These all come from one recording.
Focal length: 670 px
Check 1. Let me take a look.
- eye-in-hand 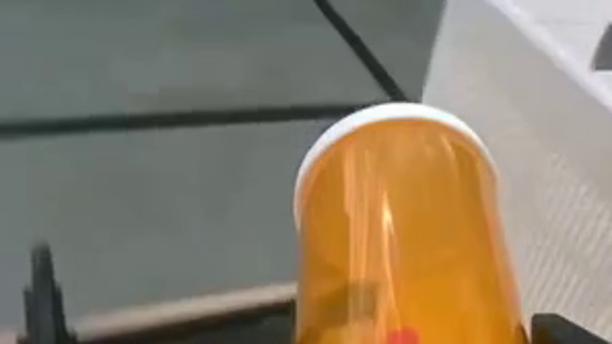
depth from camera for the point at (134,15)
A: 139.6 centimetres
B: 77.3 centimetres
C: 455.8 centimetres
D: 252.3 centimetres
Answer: D: 252.3 centimetres
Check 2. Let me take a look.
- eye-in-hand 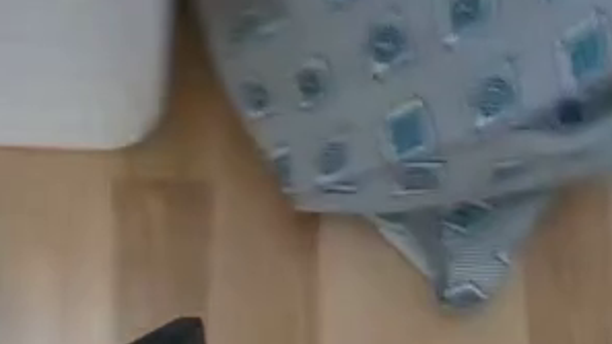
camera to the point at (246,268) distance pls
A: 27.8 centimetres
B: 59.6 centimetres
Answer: A: 27.8 centimetres
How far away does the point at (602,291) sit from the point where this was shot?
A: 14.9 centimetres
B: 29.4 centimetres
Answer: B: 29.4 centimetres
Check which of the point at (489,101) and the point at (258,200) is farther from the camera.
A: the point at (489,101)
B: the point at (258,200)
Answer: B: the point at (258,200)
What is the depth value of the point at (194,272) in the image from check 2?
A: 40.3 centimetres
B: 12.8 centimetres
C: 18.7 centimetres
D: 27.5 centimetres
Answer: D: 27.5 centimetres
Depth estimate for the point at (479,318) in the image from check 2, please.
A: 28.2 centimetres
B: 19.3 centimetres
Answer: A: 28.2 centimetres
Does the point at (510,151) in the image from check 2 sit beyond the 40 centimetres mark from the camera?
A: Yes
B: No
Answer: B: No
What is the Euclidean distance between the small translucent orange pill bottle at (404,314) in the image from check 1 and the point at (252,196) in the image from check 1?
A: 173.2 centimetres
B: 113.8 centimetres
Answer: A: 173.2 centimetres
